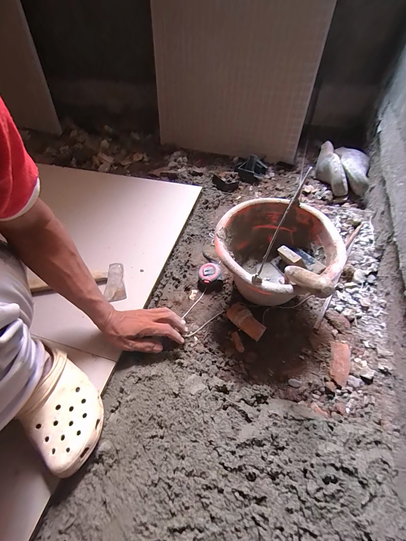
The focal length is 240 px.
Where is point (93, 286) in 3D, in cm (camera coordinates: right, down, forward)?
(-20.7, 3.0, 44.4)

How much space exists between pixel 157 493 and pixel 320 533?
0.238 m

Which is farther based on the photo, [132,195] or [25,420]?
[132,195]

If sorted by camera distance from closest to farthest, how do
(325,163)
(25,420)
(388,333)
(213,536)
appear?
(213,536), (25,420), (388,333), (325,163)

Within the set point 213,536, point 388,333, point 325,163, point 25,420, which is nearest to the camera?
point 213,536

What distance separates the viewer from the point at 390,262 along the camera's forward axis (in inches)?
21.78

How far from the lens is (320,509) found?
33.6 cm

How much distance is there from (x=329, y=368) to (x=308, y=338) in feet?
0.218

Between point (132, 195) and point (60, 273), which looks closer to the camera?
point (60, 273)

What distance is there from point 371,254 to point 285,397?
1.410 ft

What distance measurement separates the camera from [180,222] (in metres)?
0.704

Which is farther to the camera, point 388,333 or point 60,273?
point 388,333

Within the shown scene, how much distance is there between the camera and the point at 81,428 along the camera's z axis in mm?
377

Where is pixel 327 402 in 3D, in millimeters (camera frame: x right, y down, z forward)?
(244, 258, 460)

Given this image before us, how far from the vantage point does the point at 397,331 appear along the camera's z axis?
47.5 cm

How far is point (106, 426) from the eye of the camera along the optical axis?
41.8 centimetres

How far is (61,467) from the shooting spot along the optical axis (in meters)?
0.348

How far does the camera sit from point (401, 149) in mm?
570

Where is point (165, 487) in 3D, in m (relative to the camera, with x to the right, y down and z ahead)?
(-0.059, 0.339, 0.369)

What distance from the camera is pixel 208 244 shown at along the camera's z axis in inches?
27.53

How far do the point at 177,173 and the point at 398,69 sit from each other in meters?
0.702

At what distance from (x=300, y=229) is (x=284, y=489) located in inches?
18.83

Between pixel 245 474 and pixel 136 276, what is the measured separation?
0.455 metres
